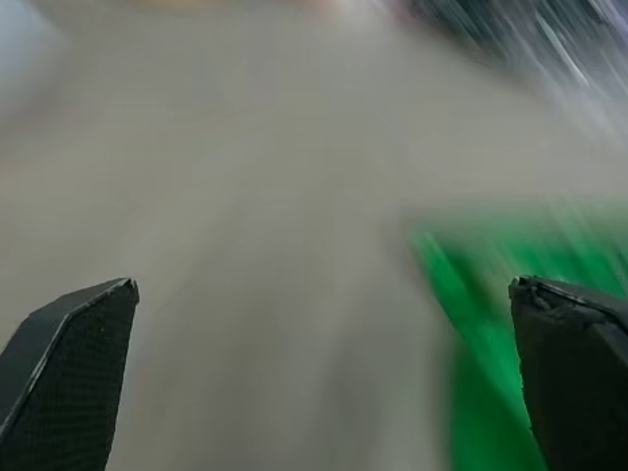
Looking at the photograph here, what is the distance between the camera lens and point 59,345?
2.60 inches

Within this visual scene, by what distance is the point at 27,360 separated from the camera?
0.207 feet

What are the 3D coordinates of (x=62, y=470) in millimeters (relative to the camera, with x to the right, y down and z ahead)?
(-32, 30, 64)

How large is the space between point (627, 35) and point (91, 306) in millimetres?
427

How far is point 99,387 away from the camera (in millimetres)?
78

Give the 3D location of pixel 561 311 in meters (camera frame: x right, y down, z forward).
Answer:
(0.038, 0.012, 0.084)

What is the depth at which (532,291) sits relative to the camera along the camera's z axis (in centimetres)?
9.5

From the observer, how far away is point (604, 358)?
0.073 m

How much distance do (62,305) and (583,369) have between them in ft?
0.255

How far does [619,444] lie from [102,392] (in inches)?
2.85

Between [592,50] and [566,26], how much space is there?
0.026 meters

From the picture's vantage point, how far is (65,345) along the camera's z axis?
0.067 meters

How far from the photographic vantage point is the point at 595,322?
0.250 feet

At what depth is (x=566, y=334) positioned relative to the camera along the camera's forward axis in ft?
0.267

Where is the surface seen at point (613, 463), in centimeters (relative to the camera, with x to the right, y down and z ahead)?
(3.9, 3.0, 7.0)

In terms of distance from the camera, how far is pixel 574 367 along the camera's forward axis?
0.260 feet
